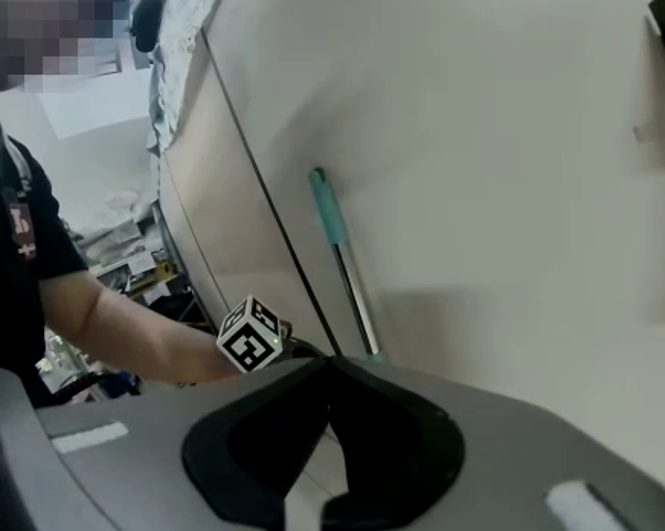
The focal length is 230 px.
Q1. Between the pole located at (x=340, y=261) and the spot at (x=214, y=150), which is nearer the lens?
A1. The pole located at (x=340, y=261)

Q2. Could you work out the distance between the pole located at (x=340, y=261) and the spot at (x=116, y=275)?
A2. Approx. 299.7 centimeters

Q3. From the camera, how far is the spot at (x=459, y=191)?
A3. Approx. 17.1 centimeters

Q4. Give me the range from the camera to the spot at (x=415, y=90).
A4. Approx. 15.0 centimeters

